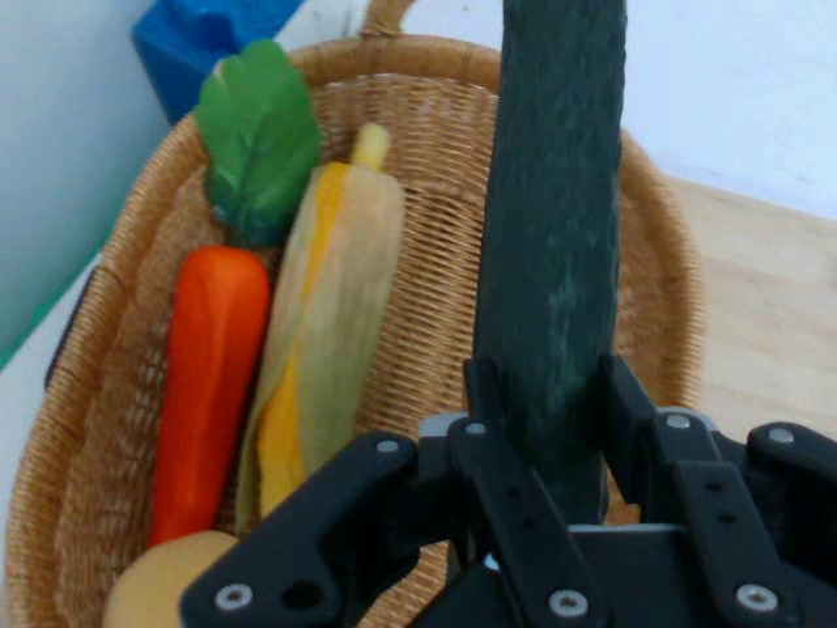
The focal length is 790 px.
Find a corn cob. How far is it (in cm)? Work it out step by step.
Pixel: (327, 340)
Edge pixels: (271, 320), (376, 347)
Apparent size = sqrt((376 - 271)^2 + (347 - 320)^2) = 108 px
Real size ≈ 5.2 cm
Distance = focal length * real size / apparent size = 790 * 5.2 / 108 = 38.0 cm
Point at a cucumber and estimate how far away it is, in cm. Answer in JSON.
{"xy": [549, 250], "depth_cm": 17.8}
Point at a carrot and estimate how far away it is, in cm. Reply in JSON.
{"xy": [202, 380], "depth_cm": 36.5}
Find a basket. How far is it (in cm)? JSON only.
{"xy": [433, 314], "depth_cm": 42.0}
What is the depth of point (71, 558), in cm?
32.8
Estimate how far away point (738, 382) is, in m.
0.426
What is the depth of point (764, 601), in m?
0.093
